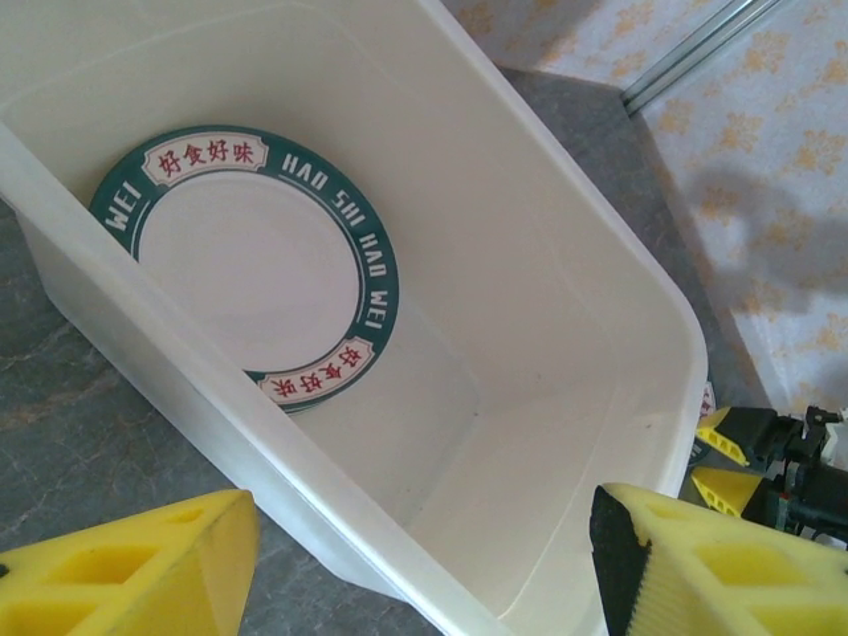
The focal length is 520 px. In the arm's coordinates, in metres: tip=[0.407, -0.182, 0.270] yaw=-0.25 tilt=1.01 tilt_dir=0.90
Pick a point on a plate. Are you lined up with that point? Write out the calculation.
Plate: pixel (263, 241)
Spot straight below the gripper: (183, 543)
Offset right in the picture ≈ 0.010 m
Offset up in the picture ≈ 0.177 m
Picture right, in the arm's axes = (cos(yaw), sin(yaw)) = (cos(-0.25), sin(-0.25)) = (0.969, -0.247)
Picture up, in the arm's axes = (-sin(yaw), cos(yaw)) = (0.247, 0.969)
Move = offset right × picture right + offset up × picture up = 0.010 × (0.969, -0.247) + 0.177 × (0.247, 0.969) = (0.053, 0.169) m
Goal = tip + move = (0.407, -0.182) + (0.053, 0.169) = (0.460, -0.013) m
Length of the move = √(0.053² + 0.169²) = 0.177 m
Lined up (within 0.02 m)? 0.177 ≥ 0.02, so no
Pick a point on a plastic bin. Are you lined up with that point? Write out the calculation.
Plastic bin: pixel (539, 374)
Spot straight below the gripper: (183, 543)
Offset right in the picture ≈ 0.211 m
Offset up in the picture ≈ 0.115 m
Picture right, in the arm's axes = (cos(yaw), sin(yaw)) = (cos(-0.25), sin(-0.25)) = (0.969, -0.247)
Picture up, in the arm's axes = (-sin(yaw), cos(yaw)) = (0.247, 0.969)
Move = offset right × picture right + offset up × picture up = 0.211 × (0.969, -0.247) + 0.115 × (0.247, 0.969) = (0.233, 0.059) m
Goal = tip + move = (0.407, -0.182) + (0.233, 0.059) = (0.640, -0.123) m
Length of the move = √(0.233² + 0.059²) = 0.240 m
Lined up (within 0.02 m)? 0.240 ≥ 0.02, so no
